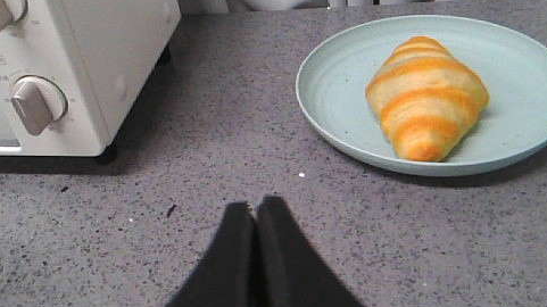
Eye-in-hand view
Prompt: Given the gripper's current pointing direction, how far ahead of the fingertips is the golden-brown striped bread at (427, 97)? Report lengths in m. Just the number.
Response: 0.253

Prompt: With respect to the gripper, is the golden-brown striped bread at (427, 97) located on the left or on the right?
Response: right

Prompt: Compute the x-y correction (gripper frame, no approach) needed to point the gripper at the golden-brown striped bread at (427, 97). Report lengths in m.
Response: 0.118 to the right, then 0.067 down

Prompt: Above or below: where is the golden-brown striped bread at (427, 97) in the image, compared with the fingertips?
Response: above

